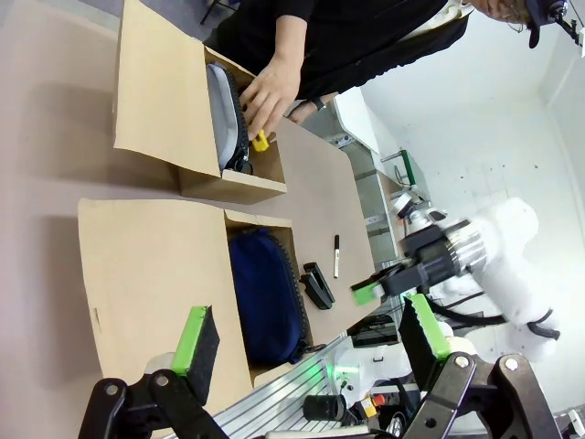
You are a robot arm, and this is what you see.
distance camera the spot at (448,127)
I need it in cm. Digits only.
328
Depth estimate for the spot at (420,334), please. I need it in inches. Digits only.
5
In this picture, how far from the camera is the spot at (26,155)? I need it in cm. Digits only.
28
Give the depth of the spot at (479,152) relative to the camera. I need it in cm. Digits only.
308
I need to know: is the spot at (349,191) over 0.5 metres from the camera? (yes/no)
yes
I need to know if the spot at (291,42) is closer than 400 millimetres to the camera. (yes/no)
no
